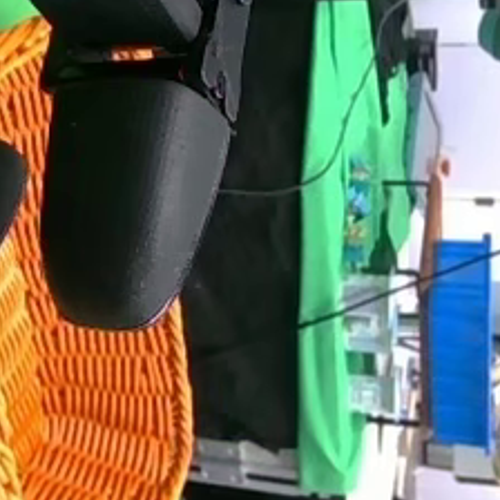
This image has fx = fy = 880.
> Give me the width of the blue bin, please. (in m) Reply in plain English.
Probably around 0.075 m.
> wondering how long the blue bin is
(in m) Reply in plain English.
Best guess, 0.258 m.
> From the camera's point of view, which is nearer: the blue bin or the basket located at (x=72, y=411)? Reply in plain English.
Closer: the basket
